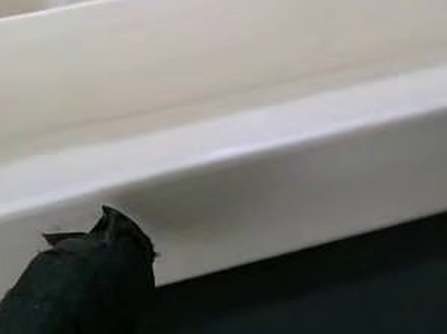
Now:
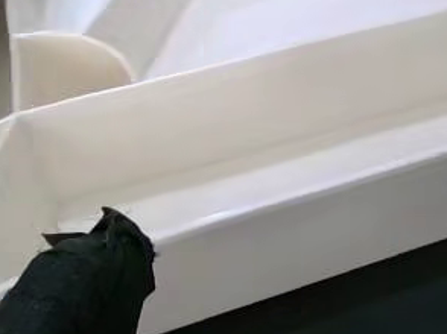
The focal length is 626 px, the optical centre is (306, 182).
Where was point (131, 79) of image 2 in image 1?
out of view
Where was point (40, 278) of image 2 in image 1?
on the gripper
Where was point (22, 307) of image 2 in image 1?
on the gripper
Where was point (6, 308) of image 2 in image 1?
on the gripper
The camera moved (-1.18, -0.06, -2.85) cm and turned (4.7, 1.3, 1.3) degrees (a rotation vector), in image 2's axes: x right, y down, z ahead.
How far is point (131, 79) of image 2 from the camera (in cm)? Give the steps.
Same point in image 1: out of view, so can't triangulate
Estimated depth: about 17.3 cm
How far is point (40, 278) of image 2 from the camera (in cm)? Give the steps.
Same point in image 1: it moves with the camera, so can't triangulate
Estimated depth: about 7.6 cm
